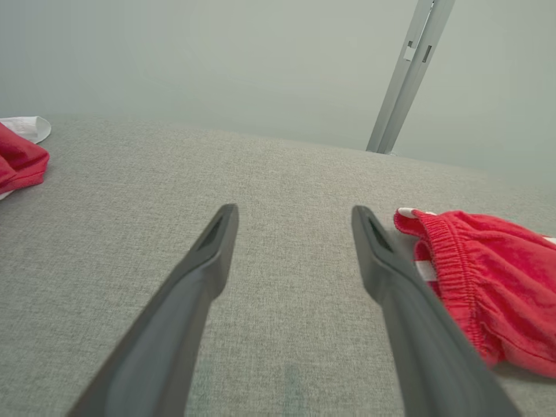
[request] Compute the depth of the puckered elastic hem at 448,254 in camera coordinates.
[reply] about 19.3 cm
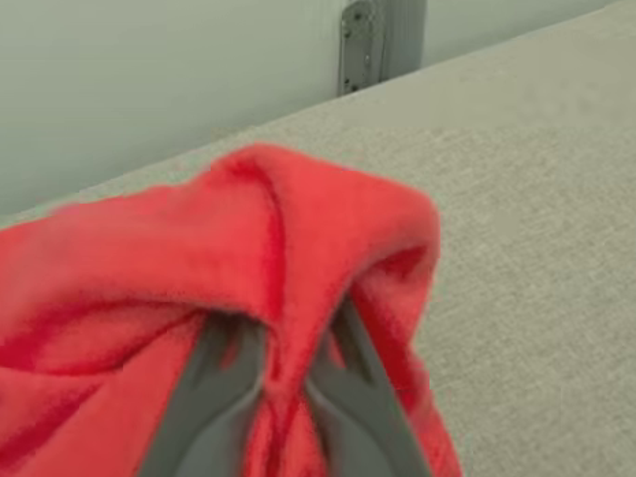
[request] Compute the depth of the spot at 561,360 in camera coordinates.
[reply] about 27.8 cm
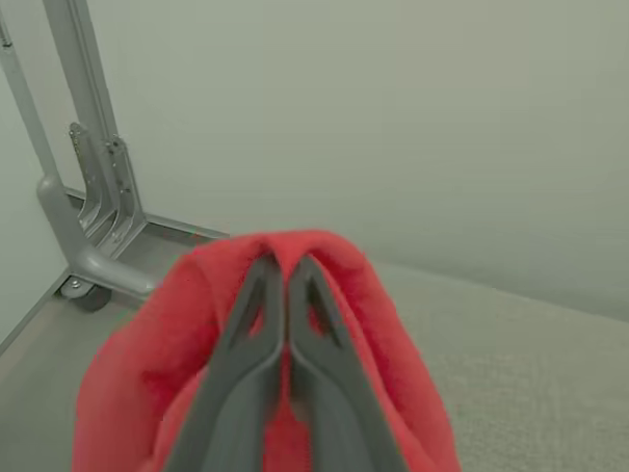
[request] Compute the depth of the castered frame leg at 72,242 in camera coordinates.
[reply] about 69.3 cm
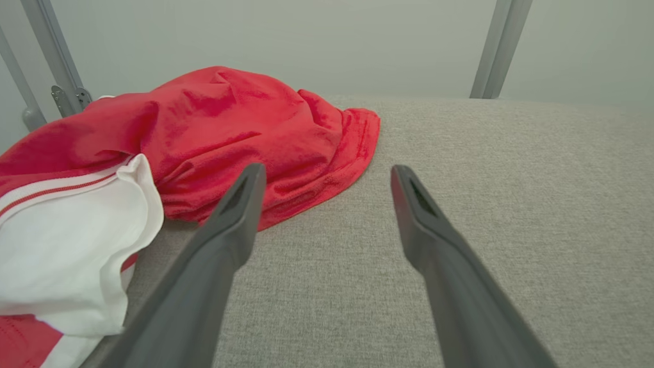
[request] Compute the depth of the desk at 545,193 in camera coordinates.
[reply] about 26.4 cm
